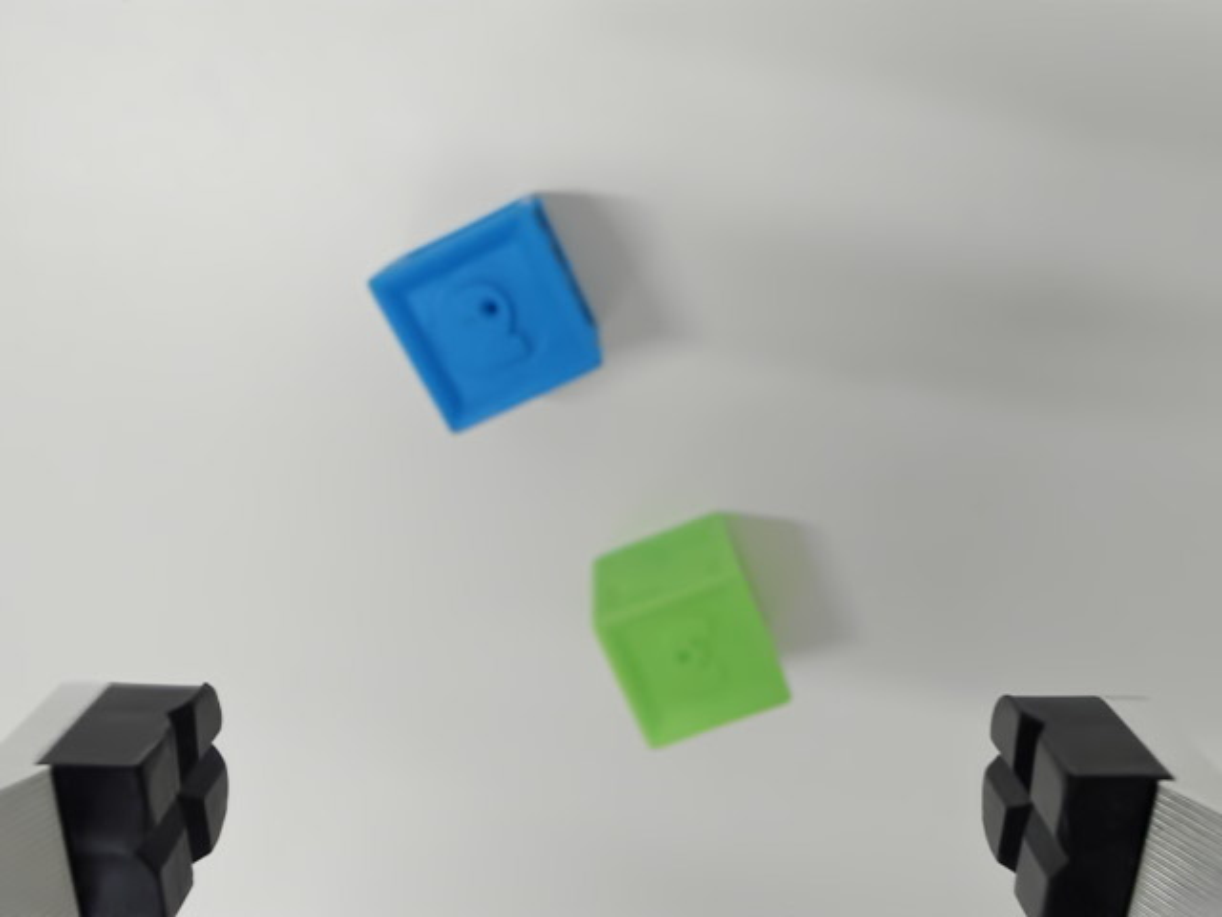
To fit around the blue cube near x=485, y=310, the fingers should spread 55 millimetres.
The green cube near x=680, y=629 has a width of 53 millimetres.
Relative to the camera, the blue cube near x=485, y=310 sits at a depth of 295 millimetres.
